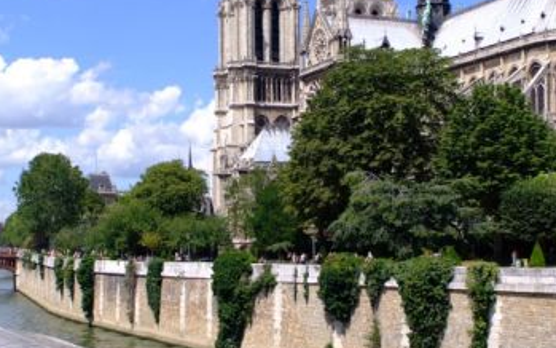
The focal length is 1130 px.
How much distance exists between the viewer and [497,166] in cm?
4233

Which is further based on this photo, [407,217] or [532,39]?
[532,39]

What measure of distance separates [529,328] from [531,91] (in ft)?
146

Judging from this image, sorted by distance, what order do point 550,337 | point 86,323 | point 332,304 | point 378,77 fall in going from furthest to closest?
point 86,323 → point 378,77 → point 332,304 → point 550,337

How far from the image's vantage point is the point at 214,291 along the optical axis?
44086mm

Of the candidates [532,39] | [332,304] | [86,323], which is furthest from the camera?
[532,39]

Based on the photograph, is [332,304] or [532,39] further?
[532,39]

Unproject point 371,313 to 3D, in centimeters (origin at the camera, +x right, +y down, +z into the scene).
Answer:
(289, 429, 3472)

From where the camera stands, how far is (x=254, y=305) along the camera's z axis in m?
42.1

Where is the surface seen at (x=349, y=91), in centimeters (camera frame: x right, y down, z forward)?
(291, -333, 4579)

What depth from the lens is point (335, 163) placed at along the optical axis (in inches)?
1783

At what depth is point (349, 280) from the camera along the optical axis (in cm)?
3559

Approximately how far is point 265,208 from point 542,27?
2790 centimetres

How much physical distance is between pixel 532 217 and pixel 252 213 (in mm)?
28831

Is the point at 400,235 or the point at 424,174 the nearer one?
the point at 400,235

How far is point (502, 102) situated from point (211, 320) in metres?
14.4

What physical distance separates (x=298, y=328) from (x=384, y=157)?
28.8ft

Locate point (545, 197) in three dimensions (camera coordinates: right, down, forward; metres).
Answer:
(8.93, 0.77, 37.70)

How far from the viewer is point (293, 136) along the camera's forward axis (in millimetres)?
50406

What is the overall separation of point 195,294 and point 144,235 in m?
23.8

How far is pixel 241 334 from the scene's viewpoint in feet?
139

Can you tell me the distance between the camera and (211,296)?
149 feet

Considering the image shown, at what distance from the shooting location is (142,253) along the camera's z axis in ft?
244
